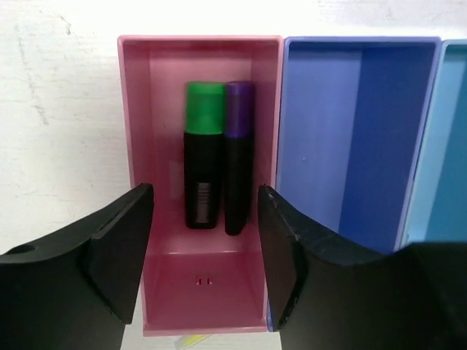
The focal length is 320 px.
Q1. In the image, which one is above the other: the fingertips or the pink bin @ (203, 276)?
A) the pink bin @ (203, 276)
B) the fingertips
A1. B

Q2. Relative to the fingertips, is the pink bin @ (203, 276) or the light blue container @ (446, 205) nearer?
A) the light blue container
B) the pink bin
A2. B

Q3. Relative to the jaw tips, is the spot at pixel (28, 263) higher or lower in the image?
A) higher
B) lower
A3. B

